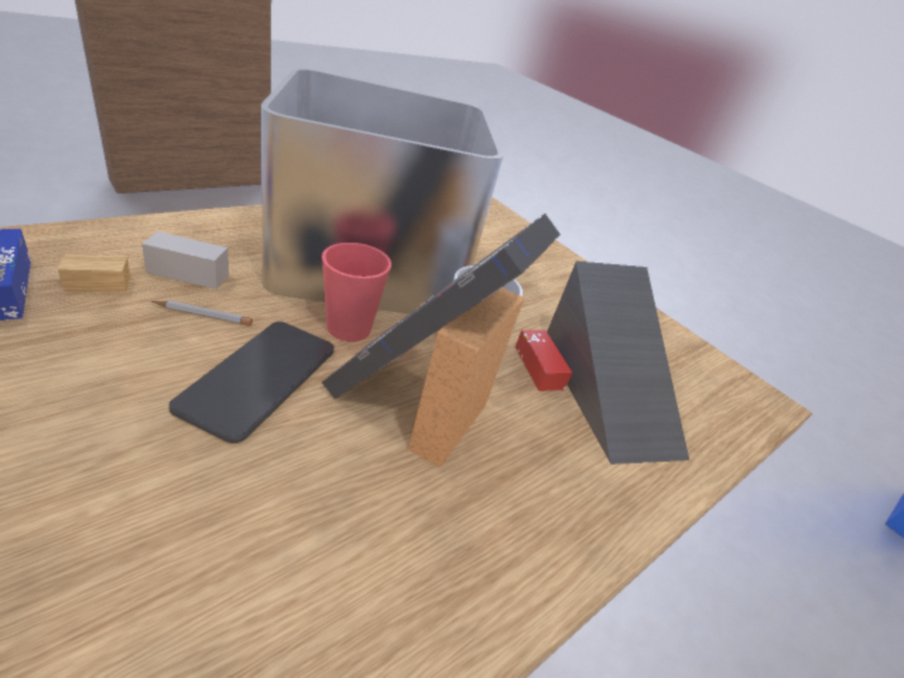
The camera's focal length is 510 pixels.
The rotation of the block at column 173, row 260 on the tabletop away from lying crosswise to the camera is 5 deg.
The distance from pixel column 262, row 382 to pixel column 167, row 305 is 15 cm.
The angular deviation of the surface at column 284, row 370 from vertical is 90 deg.
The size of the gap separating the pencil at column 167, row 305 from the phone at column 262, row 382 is 2 cm.
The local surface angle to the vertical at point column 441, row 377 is 0 deg.
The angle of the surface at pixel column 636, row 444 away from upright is 59 deg.
